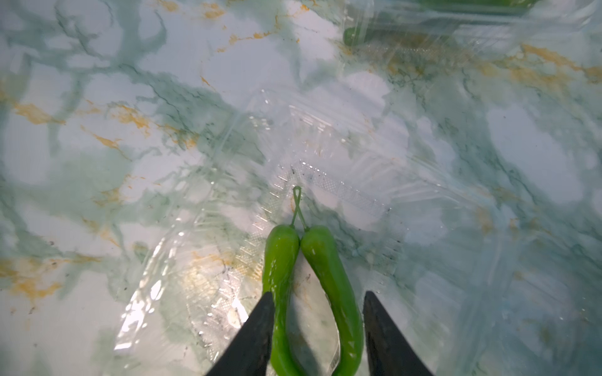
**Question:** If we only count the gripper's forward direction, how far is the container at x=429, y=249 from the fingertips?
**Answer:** 5.1 centimetres.

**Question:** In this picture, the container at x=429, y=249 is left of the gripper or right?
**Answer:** Right.

